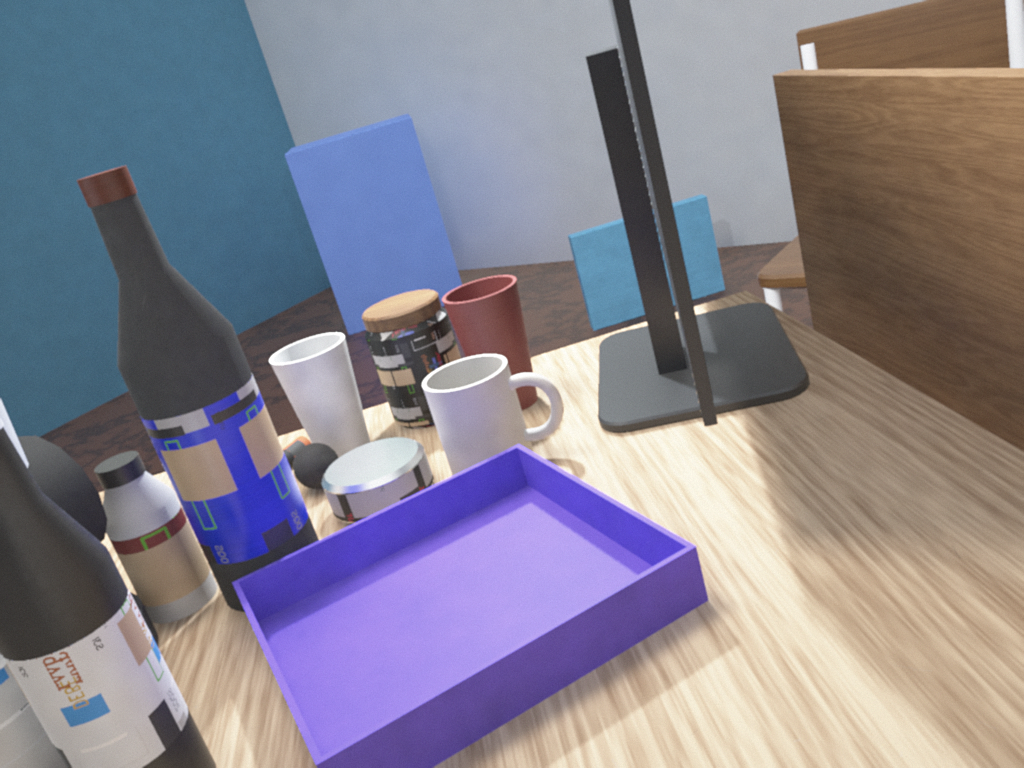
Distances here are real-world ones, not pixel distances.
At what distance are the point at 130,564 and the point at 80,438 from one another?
10.946ft

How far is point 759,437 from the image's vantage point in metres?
0.66

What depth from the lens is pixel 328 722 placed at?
0.49m

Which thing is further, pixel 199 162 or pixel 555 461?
pixel 199 162

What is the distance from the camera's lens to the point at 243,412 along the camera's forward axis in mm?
592

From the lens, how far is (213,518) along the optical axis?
60.0 cm

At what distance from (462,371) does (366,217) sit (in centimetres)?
318.9

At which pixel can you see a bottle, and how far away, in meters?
(197, 399), 0.572 meters

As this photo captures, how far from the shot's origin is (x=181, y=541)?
638 millimetres

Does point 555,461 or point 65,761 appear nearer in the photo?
point 65,761

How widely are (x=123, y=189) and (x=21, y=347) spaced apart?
3671 millimetres

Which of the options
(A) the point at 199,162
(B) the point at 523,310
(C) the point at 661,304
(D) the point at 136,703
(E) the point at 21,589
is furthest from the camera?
(A) the point at 199,162

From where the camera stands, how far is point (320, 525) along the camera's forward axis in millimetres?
721

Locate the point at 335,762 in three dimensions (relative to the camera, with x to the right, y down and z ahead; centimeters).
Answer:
(-8.1, 17.4, 41.8)

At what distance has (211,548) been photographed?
613mm

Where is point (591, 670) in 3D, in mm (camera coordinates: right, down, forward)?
(42, 150, 476)

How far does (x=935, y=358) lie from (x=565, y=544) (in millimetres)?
385

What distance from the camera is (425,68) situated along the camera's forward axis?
13.485ft
